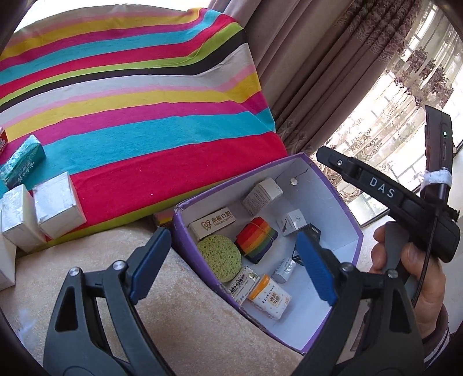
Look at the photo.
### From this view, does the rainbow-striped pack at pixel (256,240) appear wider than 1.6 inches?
Yes

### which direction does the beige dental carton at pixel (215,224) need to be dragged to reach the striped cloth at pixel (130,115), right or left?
Left

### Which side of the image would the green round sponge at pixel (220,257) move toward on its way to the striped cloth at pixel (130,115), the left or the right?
Left

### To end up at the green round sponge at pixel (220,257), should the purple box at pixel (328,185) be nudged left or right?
Left

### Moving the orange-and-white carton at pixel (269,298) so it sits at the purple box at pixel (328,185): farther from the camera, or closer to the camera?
Farther

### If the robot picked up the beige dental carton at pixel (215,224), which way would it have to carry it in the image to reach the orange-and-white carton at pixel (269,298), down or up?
Down

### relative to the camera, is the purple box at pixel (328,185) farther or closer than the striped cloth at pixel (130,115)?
Farther

